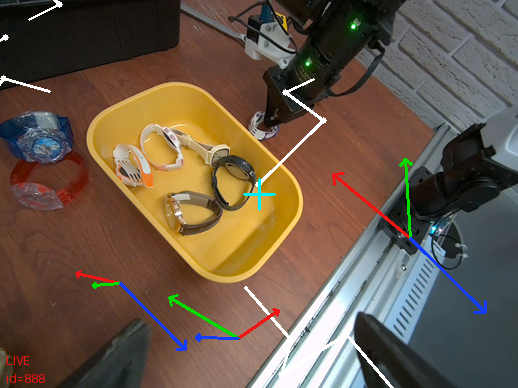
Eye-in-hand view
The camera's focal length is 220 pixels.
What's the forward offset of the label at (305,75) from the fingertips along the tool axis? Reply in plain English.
Something like 26.0 centimeters.
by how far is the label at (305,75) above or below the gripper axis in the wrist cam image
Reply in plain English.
Looks like 9.2 centimeters up.
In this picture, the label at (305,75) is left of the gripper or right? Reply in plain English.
I'm going with right.
